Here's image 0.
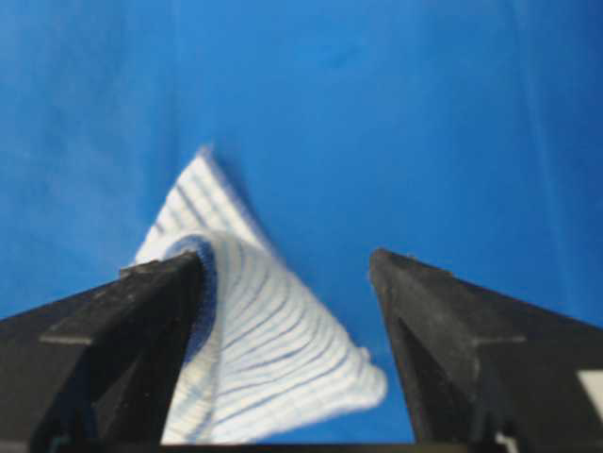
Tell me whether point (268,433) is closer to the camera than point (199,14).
Yes.
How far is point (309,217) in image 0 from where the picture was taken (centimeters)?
43.2 cm.
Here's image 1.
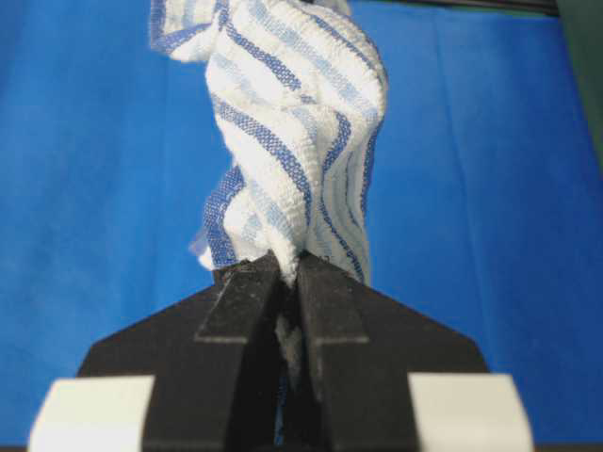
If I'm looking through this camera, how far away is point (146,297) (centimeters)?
45.3 cm.
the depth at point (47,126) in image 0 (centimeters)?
43.4 cm.
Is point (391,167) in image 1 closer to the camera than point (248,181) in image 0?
No.
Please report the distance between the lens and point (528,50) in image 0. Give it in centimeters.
45.1 cm.
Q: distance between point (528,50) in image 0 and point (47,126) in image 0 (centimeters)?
35.3 cm.
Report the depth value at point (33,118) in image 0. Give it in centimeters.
43.5 cm.
